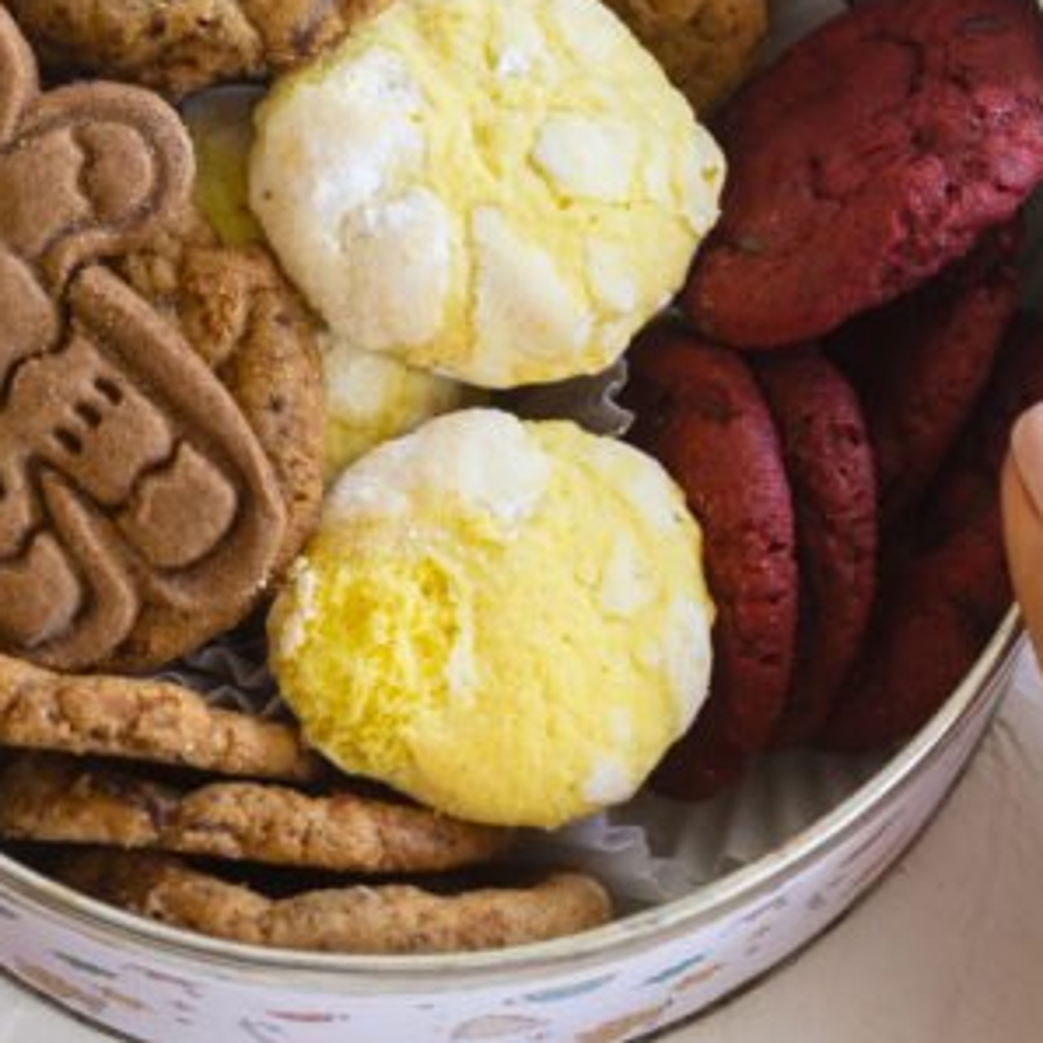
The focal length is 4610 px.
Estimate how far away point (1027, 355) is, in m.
0.62
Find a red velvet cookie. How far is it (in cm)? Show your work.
Pixel: (736, 544)
Endpoints: (691, 334), (740, 771)
Apparent size = √((740 - 691)² + (771 - 334)²) = 440 px
Real size ≈ 5.8 cm
Distance from the camera = focal length × real size / apparent size = 4610 × 5.8 / 440 = 60.8 cm
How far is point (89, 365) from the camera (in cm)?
59.7
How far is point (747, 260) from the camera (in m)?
0.62
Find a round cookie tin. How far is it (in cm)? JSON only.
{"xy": [446, 988], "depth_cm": 57.1}
